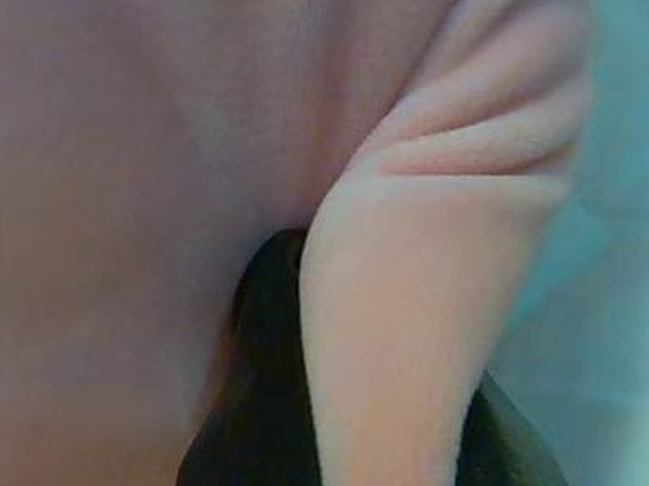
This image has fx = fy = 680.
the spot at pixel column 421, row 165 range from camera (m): 0.078
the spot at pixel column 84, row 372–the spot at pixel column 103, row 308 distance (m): 0.008
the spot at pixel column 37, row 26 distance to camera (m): 0.063
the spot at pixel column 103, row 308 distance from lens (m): 0.077
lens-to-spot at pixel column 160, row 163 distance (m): 0.077
